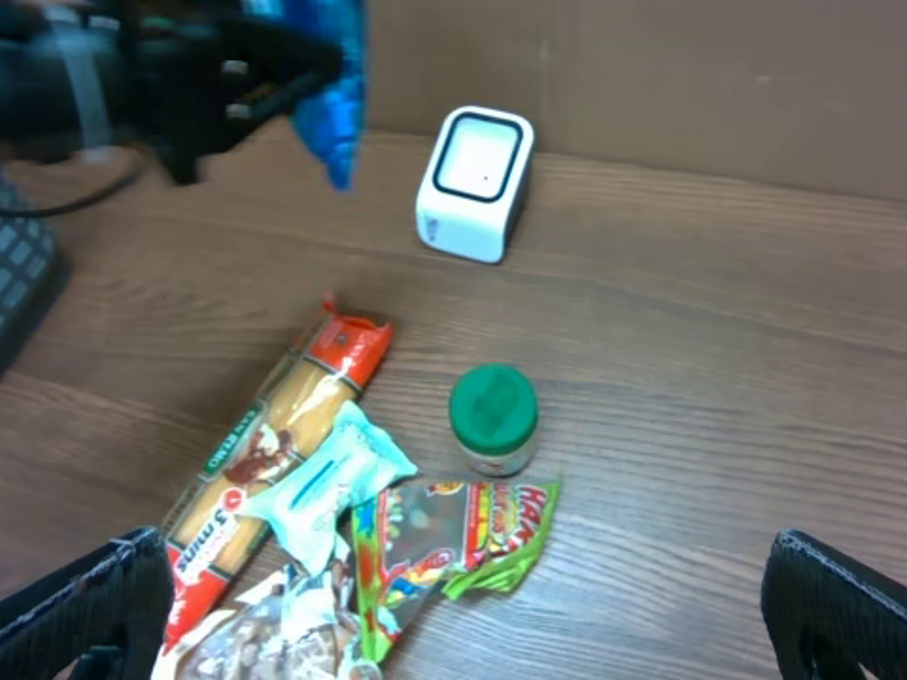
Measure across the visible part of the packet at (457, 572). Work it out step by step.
Physical span ≈ 12.6 cm
Opposite edges: (358, 572), (528, 572)
Span in the image = 528 - 358 = 170 px
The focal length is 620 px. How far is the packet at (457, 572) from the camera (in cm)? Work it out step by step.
Depth = focal length * physical span / span in the image = 620 * 12.6 / 170 = 46.0 cm
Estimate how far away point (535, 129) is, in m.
0.652
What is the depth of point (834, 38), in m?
0.484
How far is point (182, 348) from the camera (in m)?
0.600
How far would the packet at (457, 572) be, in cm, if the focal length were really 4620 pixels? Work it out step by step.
Depth = focal length * physical span / span in the image = 4620 * 12.6 / 170 = 342.4 cm
